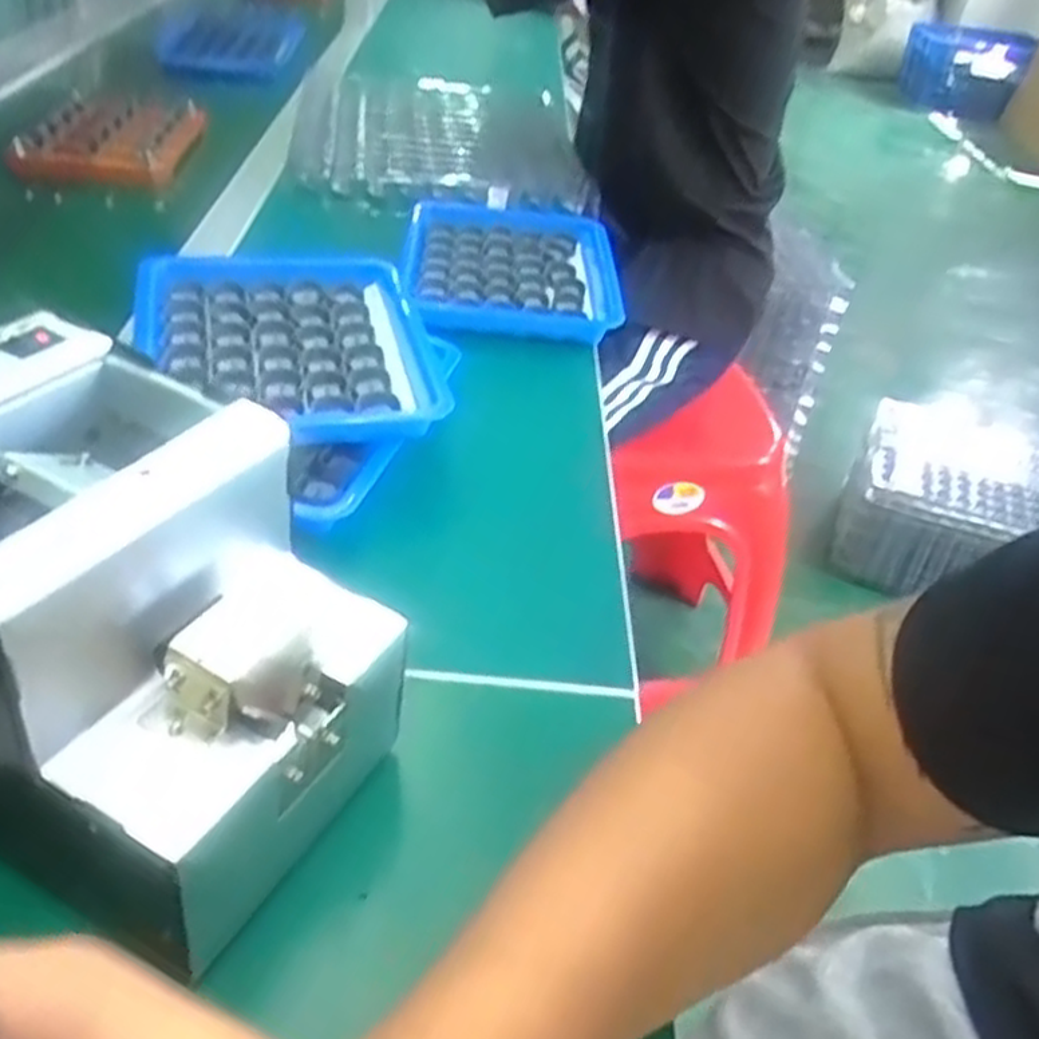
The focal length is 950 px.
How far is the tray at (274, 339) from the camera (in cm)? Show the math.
Edges: (135, 347), (432, 347)
Actual span ≈ 19.0 cm
Apparent span = 432 - 135 = 297 px
Depth = focal length * actual span / apparent span = 950 * 19.0 / 297 = 60.8 cm
